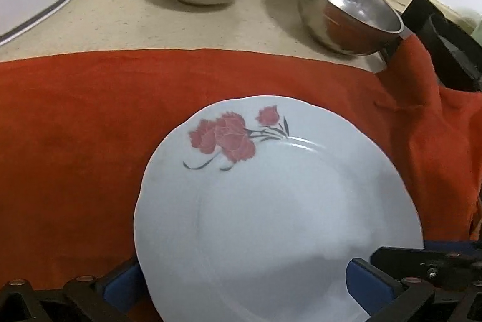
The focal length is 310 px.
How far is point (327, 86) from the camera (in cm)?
24.8
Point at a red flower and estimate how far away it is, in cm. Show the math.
Pixel: (235, 139)
Opposite edges: (217, 144), (247, 131)
Size in the image = sqrt((247 - 217)**2 + (144 - 131)**2) = 33 px
Real size ~ 1.9 cm
Depth = focal length * real size / size in the image = 310 * 1.9 / 33 = 17.8 cm
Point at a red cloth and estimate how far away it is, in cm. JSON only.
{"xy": [44, 156], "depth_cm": 15.7}
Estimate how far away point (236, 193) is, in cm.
16.1
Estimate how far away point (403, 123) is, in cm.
25.0
